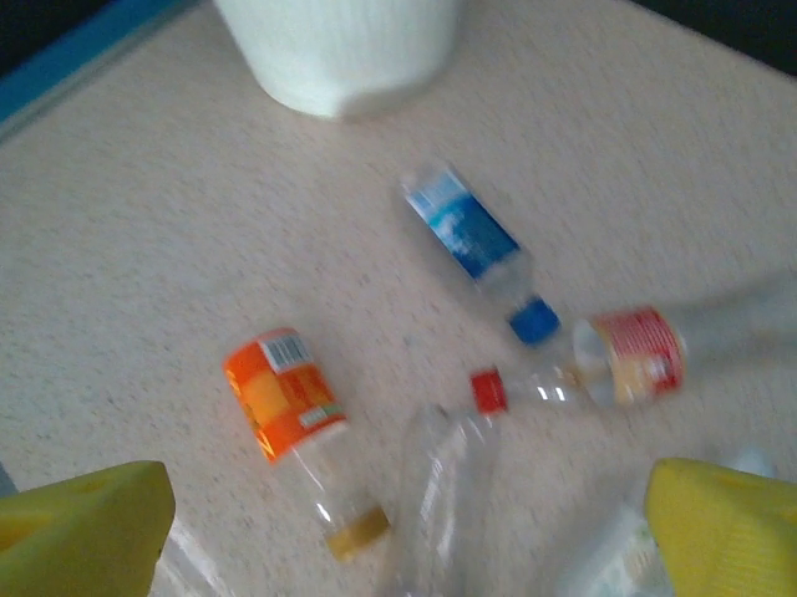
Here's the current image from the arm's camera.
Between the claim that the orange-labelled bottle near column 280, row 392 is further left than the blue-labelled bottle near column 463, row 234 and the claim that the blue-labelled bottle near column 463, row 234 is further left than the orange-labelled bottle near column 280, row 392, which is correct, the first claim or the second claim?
The first claim.

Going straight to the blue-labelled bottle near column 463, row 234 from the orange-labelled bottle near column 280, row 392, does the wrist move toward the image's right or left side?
Right.

